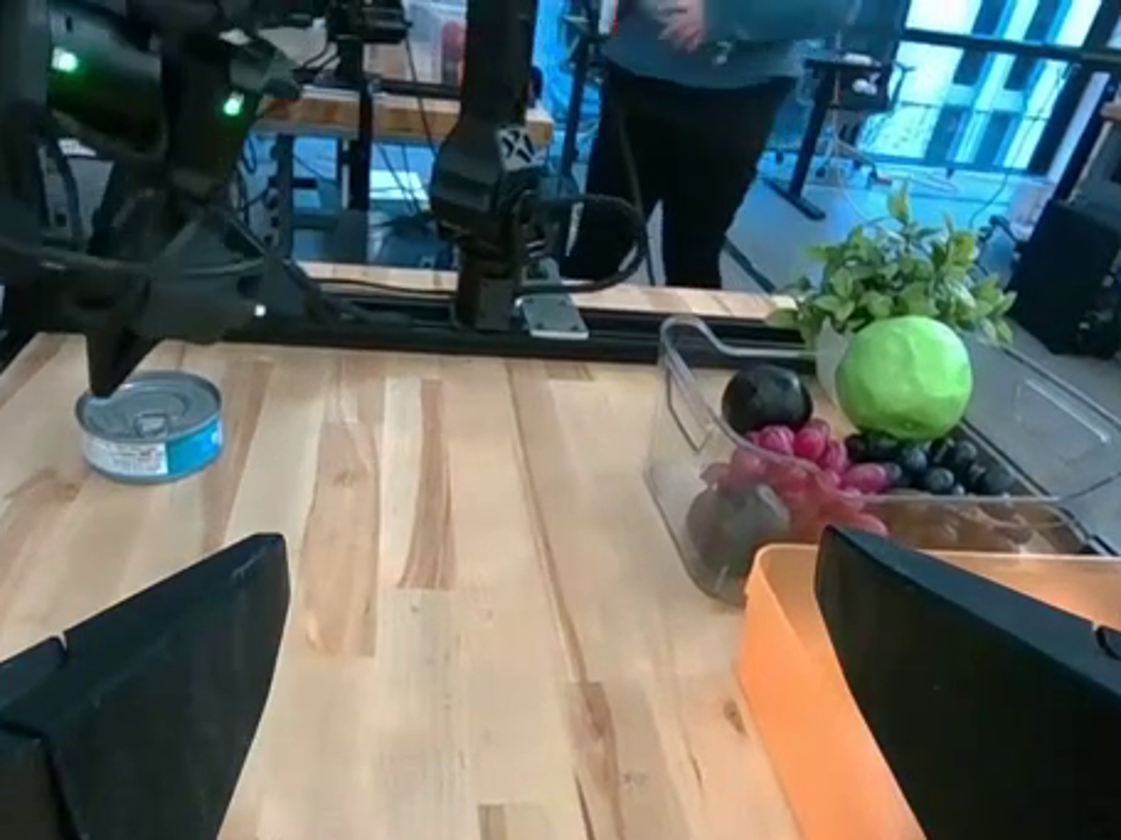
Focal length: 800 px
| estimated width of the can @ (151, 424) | 8.1 centimetres |
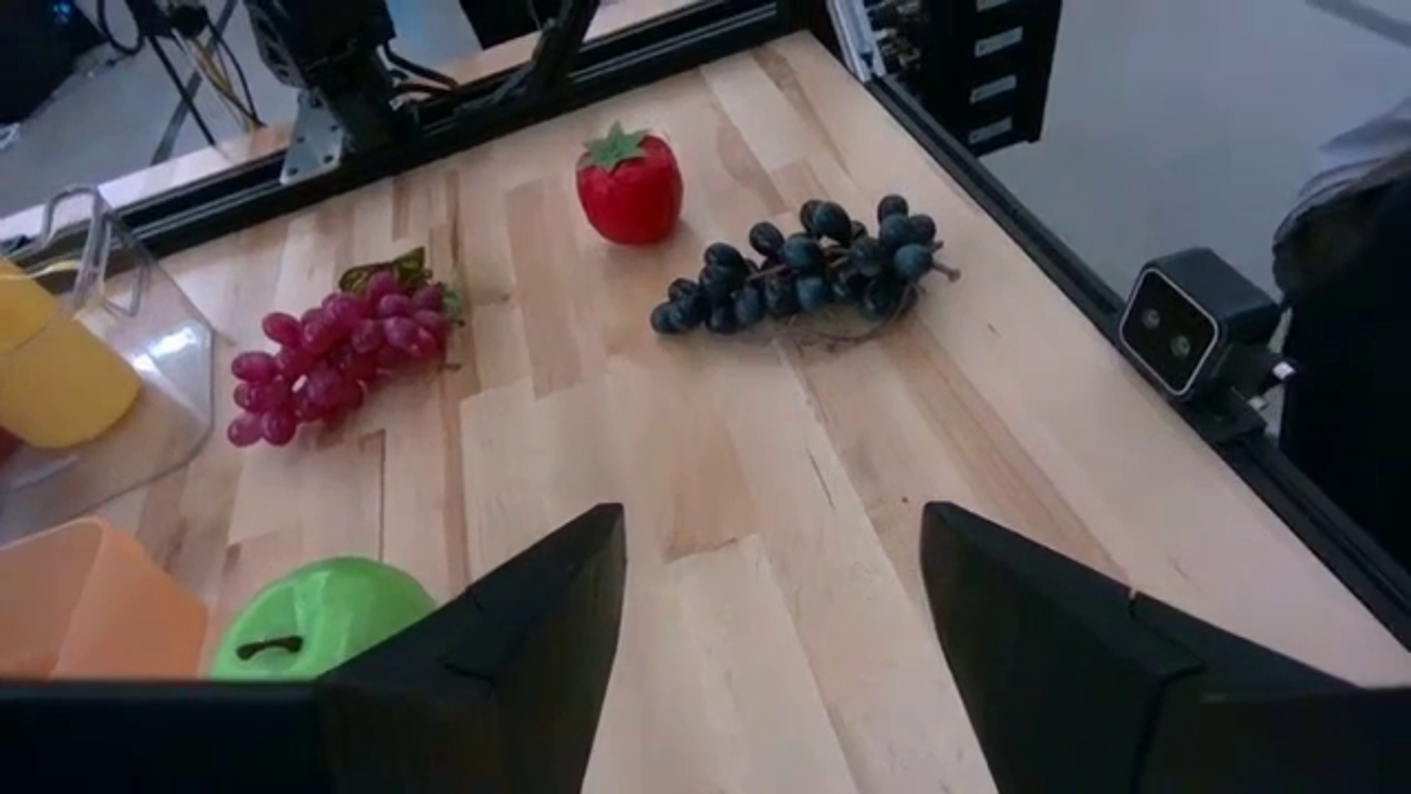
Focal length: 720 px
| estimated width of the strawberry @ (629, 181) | 6.5 centimetres |
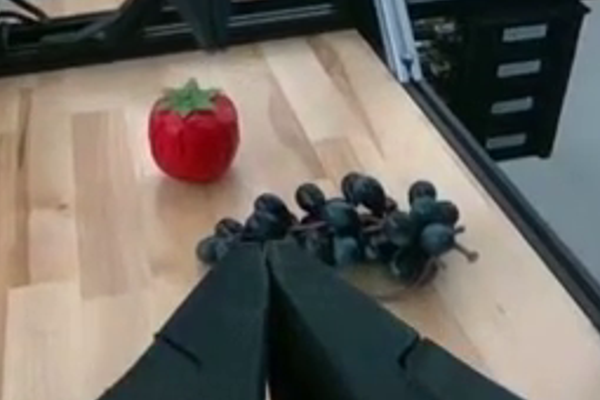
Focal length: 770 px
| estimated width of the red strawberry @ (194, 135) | 6.3 centimetres |
